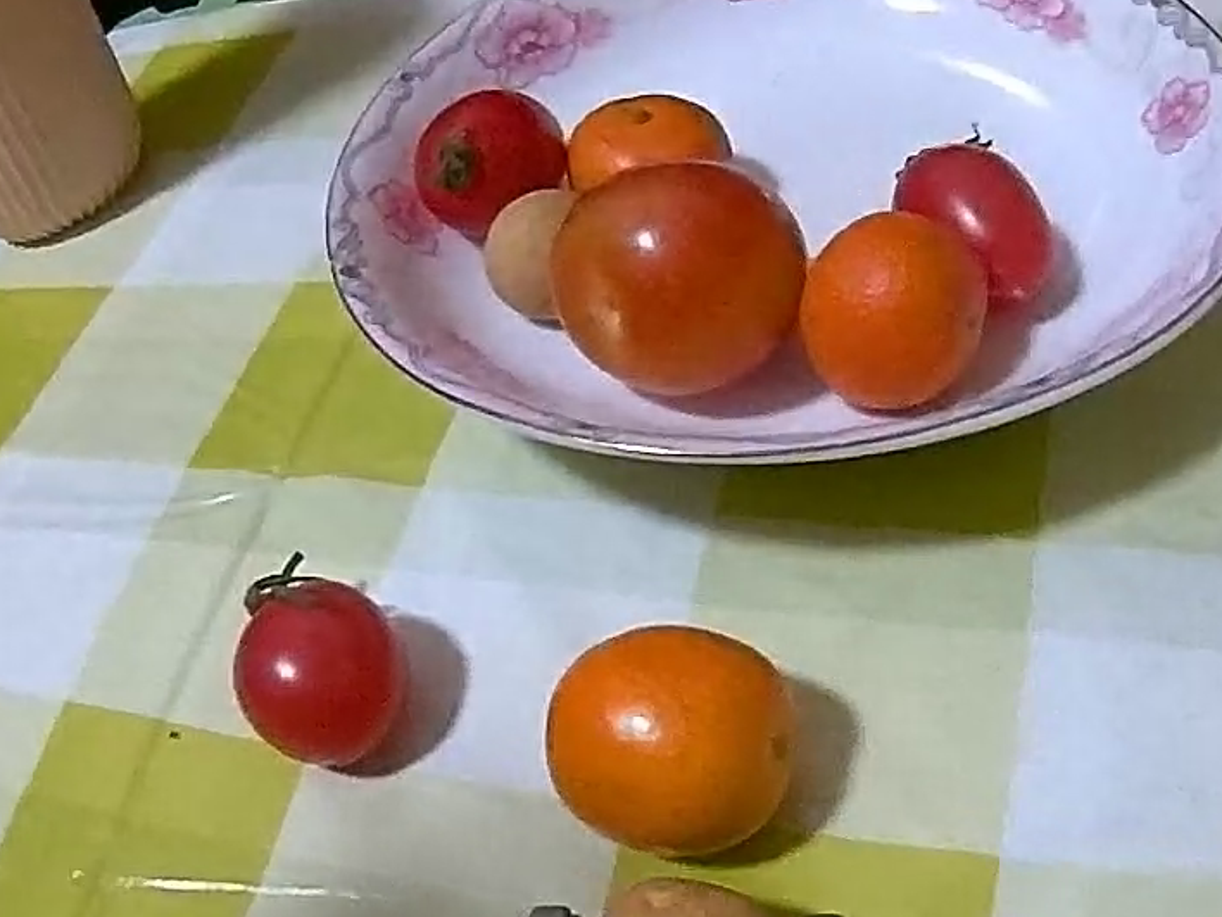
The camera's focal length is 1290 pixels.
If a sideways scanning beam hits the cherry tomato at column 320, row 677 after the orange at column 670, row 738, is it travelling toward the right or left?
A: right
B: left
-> B
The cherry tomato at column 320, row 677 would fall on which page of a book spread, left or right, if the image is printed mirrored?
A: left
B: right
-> B
